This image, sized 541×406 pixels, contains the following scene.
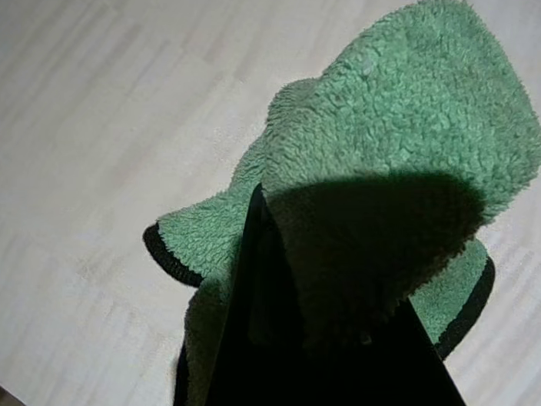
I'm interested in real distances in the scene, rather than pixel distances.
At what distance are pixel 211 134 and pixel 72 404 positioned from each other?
16.0 centimetres

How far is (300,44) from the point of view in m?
0.276

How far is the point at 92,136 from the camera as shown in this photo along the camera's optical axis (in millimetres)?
279

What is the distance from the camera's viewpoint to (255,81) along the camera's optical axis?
27.4 cm

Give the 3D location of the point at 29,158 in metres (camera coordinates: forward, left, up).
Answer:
(0.280, 0.137, 0.025)

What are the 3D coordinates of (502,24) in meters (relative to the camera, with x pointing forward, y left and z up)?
(0.267, -0.124, 0.096)

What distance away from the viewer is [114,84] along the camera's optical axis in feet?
0.927

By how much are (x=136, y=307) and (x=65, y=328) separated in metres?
0.041

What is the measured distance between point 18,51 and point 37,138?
0.056m

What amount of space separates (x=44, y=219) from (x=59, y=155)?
37mm

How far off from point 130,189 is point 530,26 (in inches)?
9.14

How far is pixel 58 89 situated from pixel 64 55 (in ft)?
0.068

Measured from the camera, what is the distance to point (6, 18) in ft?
0.973

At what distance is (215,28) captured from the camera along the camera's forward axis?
282mm

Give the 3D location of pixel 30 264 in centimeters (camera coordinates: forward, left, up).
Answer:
(27.1, 13.2, -3.4)

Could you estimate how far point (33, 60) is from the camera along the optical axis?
290mm

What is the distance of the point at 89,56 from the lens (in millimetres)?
287

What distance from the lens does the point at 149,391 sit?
253 mm
